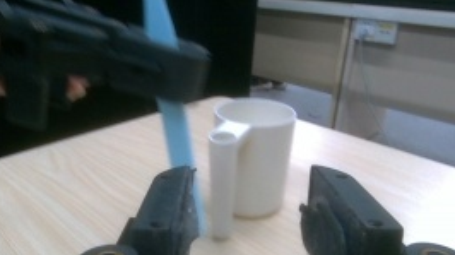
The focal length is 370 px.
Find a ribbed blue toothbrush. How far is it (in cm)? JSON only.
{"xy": [158, 19], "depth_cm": 16.8}
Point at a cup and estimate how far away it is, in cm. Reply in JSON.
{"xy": [250, 134], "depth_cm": 30.9}
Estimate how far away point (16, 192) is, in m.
0.393
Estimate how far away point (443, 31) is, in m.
1.339
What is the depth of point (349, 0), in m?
1.402
